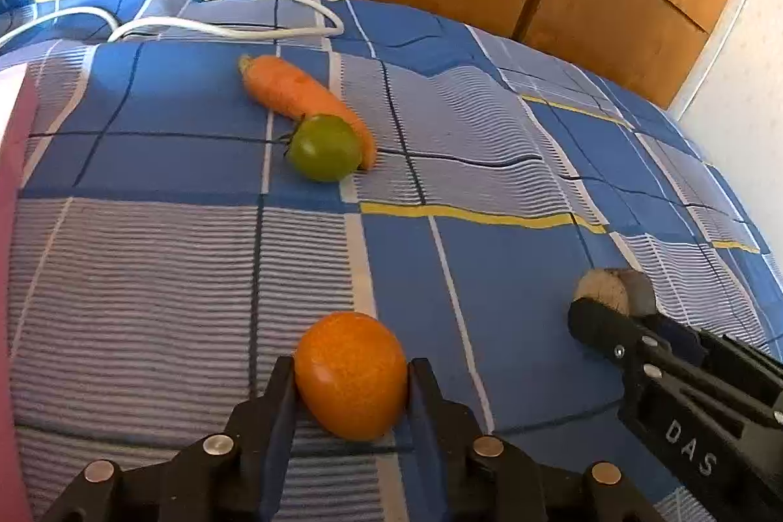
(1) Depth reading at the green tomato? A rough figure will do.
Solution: 176 mm.
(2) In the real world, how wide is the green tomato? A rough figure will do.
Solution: About 33 mm.
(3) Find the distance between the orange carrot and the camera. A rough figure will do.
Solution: I'd estimate 205 mm.
